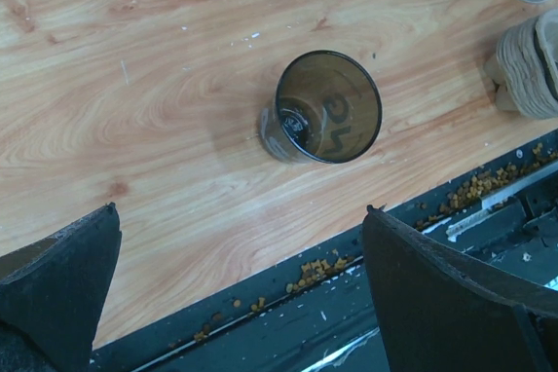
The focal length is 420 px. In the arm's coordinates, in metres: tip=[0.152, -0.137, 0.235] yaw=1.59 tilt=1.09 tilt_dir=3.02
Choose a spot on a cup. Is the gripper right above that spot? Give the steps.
Cup: pixel (320, 119)
Spot straight below the gripper: (174, 231)
Error right in the image ~ 0.133 m
Error up in the image ~ 0.108 m
Image right, in the arm's axes = (cos(yaw), sin(yaw)) = (cos(1.59), sin(1.59)) = (-0.019, 1.000)
Image up, in the arm's axes = (-sin(yaw), cos(yaw)) = (-1.000, -0.019)
Move = error right * image right + error up * image up = 0.133 * (-0.019, 1.000) + 0.108 * (-1.000, -0.019) = (-0.111, 0.131) m
Goal = tip + move = (0.152, -0.137) + (-0.111, 0.131) = (0.041, -0.006) m
Distance to move = sqrt((-0.111)**2 + 0.131**2) = 0.172 m
Lined up (within 0.02 m)? 0.172 >= 0.02, so no
